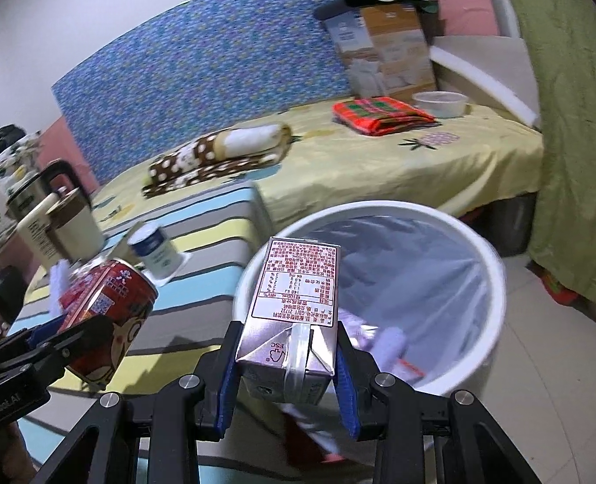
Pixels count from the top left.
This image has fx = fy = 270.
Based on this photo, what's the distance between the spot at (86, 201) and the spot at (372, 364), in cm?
approximately 60.0 cm
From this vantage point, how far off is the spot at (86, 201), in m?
approximately 0.439 m
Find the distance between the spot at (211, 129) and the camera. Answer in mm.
approximately 1359 mm
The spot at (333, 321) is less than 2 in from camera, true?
no
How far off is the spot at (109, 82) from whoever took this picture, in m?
approximately 1.056 m
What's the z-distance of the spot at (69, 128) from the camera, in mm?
approximately 1121 mm
